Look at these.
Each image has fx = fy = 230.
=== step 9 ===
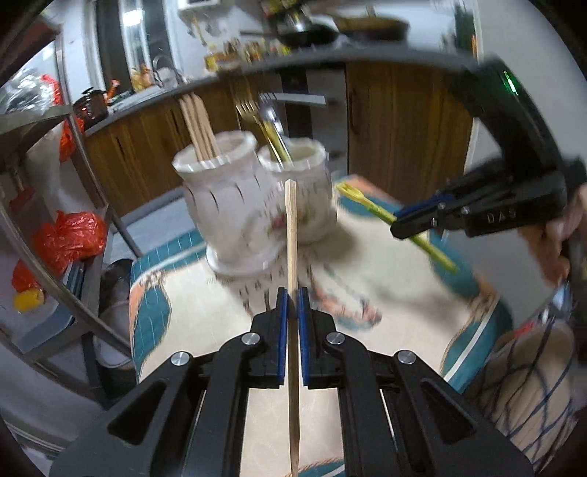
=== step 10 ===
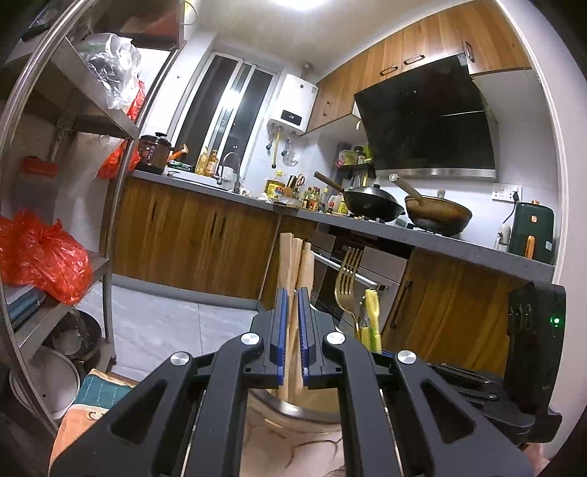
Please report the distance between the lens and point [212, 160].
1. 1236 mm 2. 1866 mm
2.
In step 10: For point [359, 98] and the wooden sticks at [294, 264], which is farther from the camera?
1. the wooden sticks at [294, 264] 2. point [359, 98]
2.
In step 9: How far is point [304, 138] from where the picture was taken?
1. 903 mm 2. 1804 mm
1.
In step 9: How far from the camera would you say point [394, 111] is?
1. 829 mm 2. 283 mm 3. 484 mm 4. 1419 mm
3.
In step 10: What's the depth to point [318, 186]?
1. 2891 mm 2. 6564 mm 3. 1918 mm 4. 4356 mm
3.
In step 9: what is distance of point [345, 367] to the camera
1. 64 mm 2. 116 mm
1.
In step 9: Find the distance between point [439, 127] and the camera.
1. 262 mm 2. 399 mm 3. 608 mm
2.
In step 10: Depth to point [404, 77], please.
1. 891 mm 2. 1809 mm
1.
